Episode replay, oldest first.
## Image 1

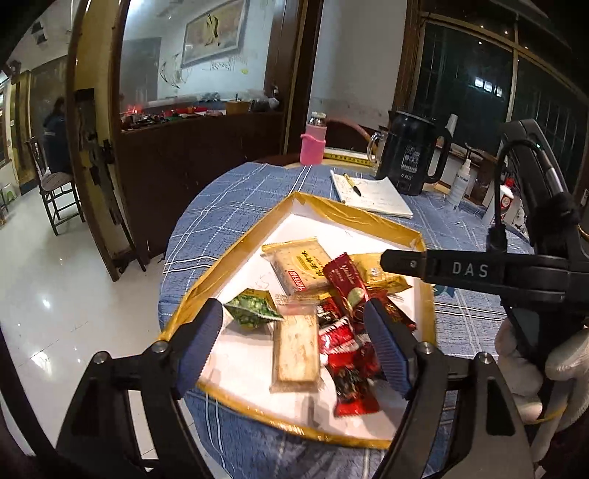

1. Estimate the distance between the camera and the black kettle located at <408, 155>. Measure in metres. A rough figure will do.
Roughly 0.53m from the viewpoint.
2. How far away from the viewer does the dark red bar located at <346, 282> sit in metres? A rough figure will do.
Estimated at 0.23m.
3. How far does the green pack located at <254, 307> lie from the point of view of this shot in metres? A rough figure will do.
It's roughly 0.18m from the lens.
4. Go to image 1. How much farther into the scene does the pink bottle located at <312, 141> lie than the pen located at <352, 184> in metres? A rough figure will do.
Something like 0.14m.
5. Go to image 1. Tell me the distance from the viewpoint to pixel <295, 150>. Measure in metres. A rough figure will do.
1.83m from the camera.
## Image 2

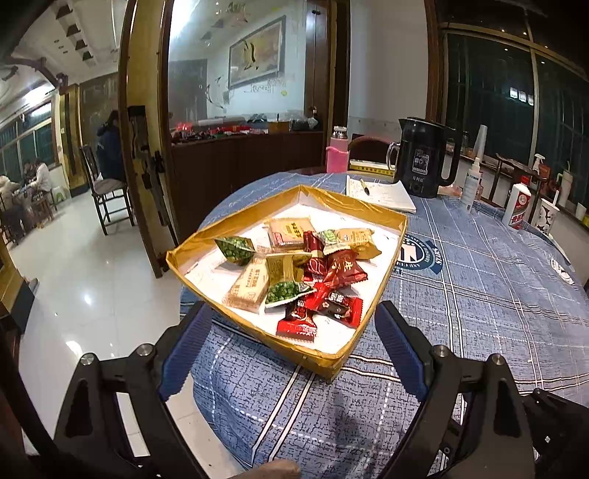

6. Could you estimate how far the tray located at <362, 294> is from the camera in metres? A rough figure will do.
The tray located at <362, 294> sits about 0.25m away.
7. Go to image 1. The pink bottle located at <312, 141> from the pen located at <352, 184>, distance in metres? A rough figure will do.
0.24m
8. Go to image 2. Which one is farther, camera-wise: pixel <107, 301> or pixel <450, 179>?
Pixel <107, 301> is further away.
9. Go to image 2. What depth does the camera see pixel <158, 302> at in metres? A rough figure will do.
About 1.15m.
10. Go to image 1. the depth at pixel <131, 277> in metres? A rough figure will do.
That's 1.11m.
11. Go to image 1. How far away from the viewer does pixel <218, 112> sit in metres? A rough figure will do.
About 1.18m from the camera.
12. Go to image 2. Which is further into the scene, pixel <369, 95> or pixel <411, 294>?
Pixel <369, 95> lies farther out.
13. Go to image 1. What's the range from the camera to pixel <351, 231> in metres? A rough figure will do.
It's roughly 0.37m from the lens.
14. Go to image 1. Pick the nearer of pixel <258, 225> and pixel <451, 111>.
Pixel <258, 225>, I think.
